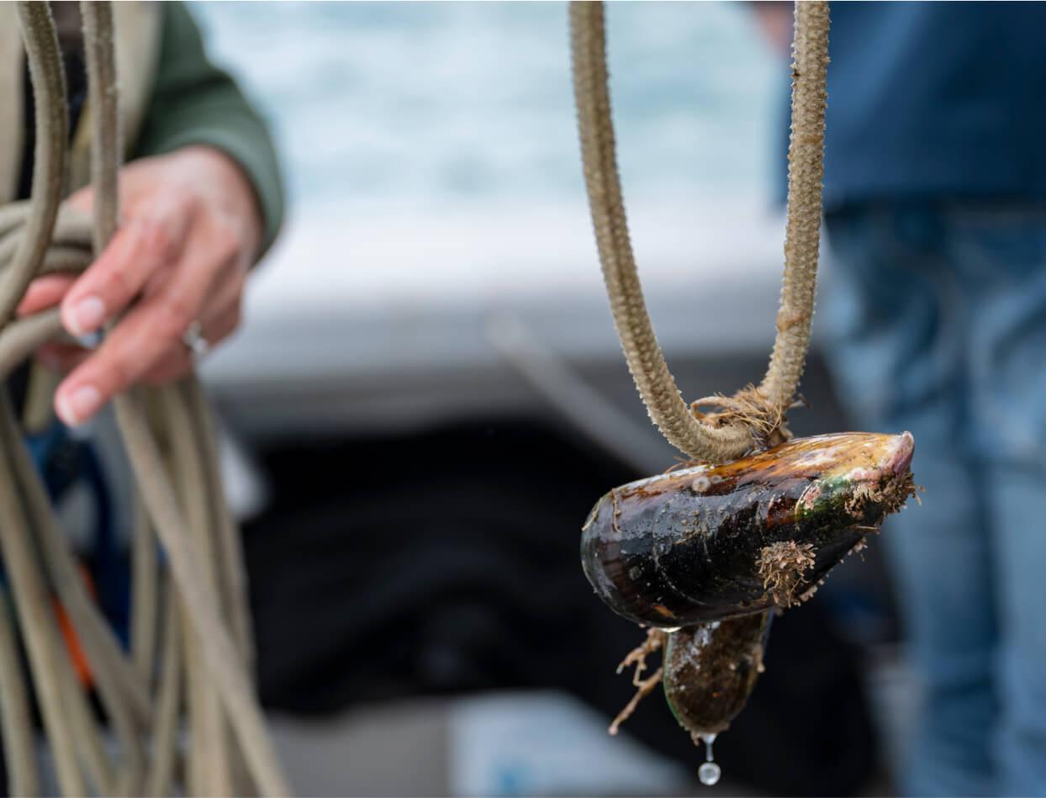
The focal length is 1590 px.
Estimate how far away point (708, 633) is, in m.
0.458
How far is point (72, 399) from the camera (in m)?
0.541
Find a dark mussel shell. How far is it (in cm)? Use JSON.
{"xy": [742, 527], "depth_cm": 42.9}
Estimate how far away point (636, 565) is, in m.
0.437
